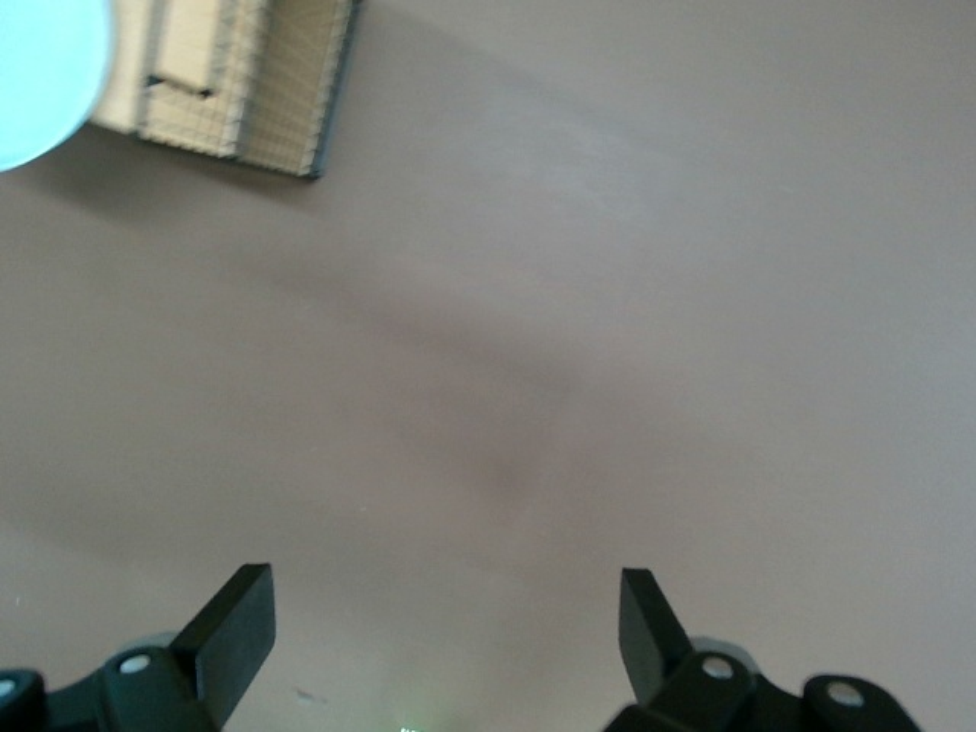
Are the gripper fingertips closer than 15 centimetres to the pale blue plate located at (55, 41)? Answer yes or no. no
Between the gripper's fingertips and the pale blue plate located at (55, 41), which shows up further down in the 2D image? the gripper's fingertips
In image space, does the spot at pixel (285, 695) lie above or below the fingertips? below
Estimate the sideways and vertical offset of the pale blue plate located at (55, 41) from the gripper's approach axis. 23.5 centimetres left; 22.4 centimetres up
